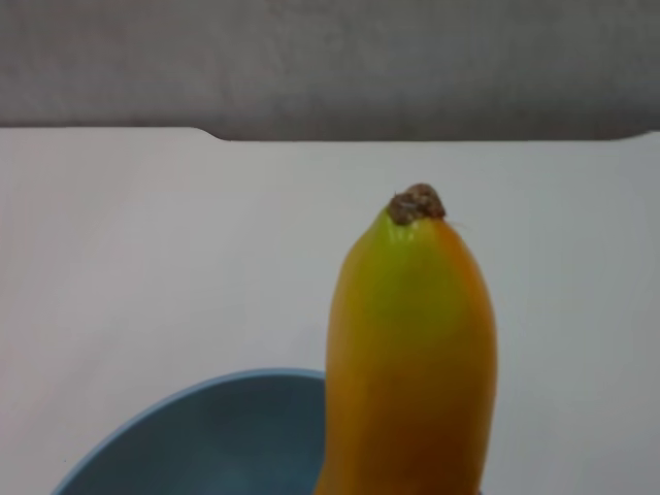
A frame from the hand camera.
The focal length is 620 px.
Is the spot at pixel <71, 95> out past 10 inches from the camera? Reply YES or NO.
YES.
Between the spot at pixel <218, 99> and the spot at pixel <381, 40>, what's closest to the camera? Tell me briefly.
The spot at pixel <381, 40> is closest.
Please estimate how far the spot at pixel <381, 40> lies from the spot at pixel <114, 226>. Tell me briefly.
My estimate is 9.7 inches.
From where this photo was taken, how far away is the spot at pixel <567, 86>? Tell me briefly.
It's about 18.3 inches away.
